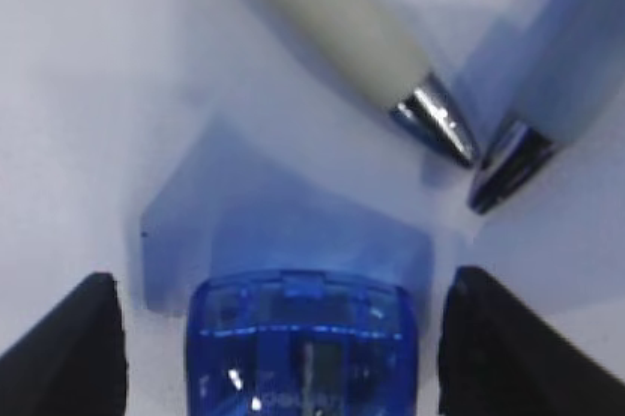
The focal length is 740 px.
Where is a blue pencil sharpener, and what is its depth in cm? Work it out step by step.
Pixel: (302, 383)
Edge pixels: (187, 394), (415, 394)
Apparent span = 415 − 187 = 228 px
True span ≈ 3.6 cm
Depth = focal length × true span ÷ apparent span = 740 × 3.6 ÷ 228 = 11.7 cm
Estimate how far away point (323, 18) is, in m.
0.101
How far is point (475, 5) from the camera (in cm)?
10.9
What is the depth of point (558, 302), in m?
0.126
